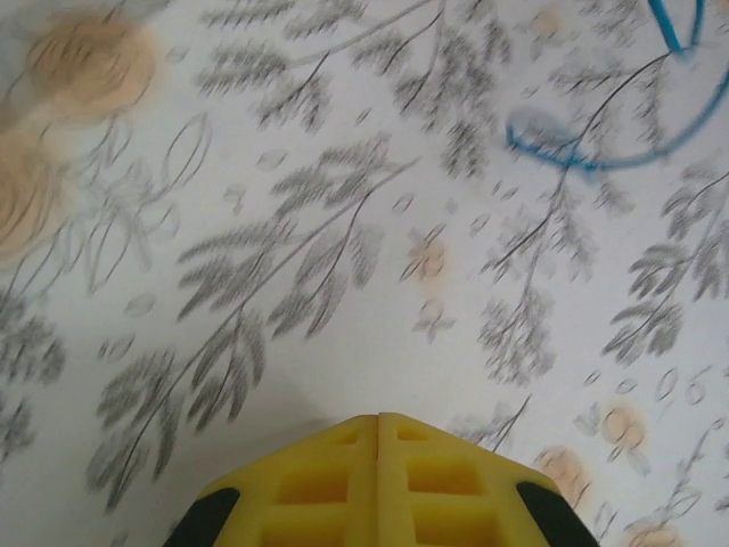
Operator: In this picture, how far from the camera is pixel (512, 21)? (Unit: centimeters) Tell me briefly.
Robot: Roughly 14.7 cm.
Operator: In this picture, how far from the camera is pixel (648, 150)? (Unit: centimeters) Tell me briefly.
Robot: About 15.1 cm.
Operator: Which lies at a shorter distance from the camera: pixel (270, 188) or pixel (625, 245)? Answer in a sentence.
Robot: Pixel (270, 188) is nearer.
